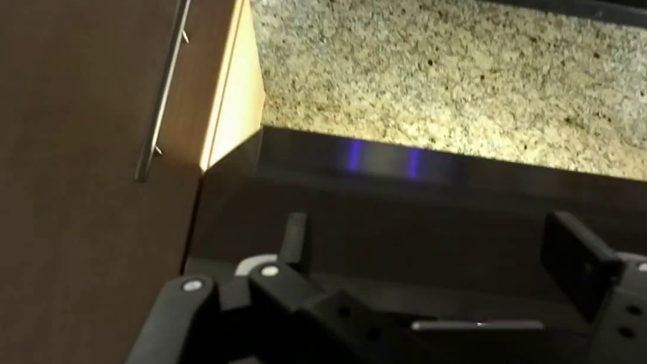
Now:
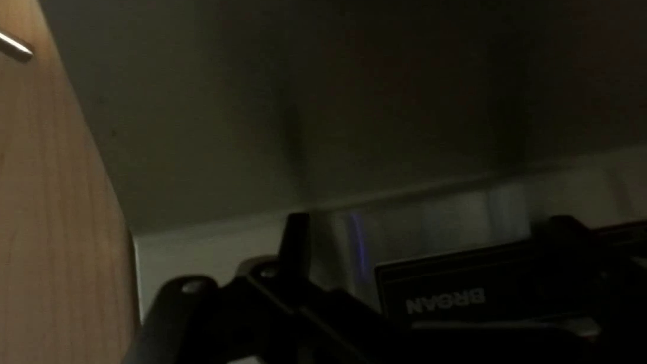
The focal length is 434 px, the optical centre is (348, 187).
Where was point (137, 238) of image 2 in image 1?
[189, 263]
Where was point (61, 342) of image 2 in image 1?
[137, 299]
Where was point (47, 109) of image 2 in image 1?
[159, 186]
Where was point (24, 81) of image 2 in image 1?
[152, 167]
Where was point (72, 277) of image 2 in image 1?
[151, 271]
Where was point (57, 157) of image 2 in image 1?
[158, 211]
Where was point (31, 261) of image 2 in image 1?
[132, 257]
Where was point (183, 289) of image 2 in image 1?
on the gripper
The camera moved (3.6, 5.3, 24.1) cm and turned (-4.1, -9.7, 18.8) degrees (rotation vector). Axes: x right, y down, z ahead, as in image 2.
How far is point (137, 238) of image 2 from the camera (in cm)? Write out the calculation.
Match in image 1: (189, 263)
Lens distortion: small
With the camera's turn undone = (189, 263) rotated by (4.1, 9.7, -18.8) degrees = (294, 262)
Parallax in x = 294 - 137 = 157 px
Pixels from centre = 294 - 348 = -54 px
Depth = (focal length * move right - pixels from centre * move ahead) / parallax = (434 * 3.6 - (-54) * 24.1) / 157 = (1562.4 - (-1301.4)) / 157 = 2863.8 / 157 = 18.2 cm
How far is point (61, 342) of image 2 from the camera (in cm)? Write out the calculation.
Match in image 1: (137, 299)
Lens distortion: small
With the camera's turn undone = (137, 299) rotated by (4.1, 9.7, -18.8) degrees = (261, 307)
Parallax in x = 261 - 61 = 200 px
Pixels from centre = 261 - 348 = -87 px
Depth = (focal length * move right - pixels from centre * move ahead) / parallax = (434 * 3.6 - (-87) * 24.1) / 200 = (1562.4 - (-2096.7)) / 200 = 3659.1 / 200 = 18.3 cm
